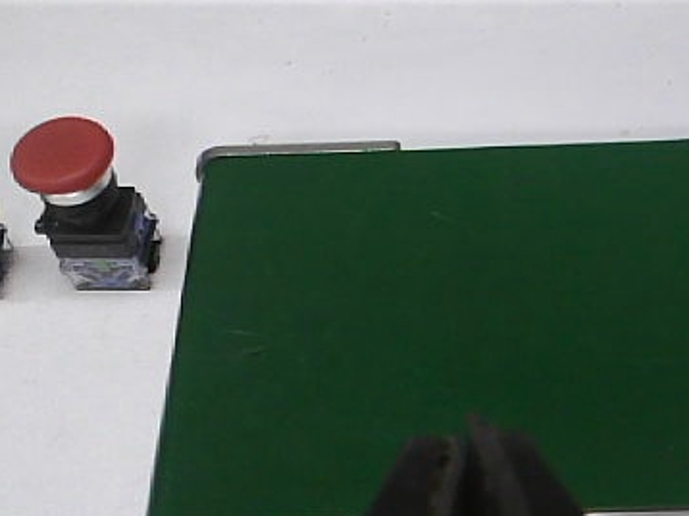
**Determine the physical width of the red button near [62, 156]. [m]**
It measures about 0.037 m.

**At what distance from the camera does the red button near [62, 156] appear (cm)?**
Approximately 36.1 cm.

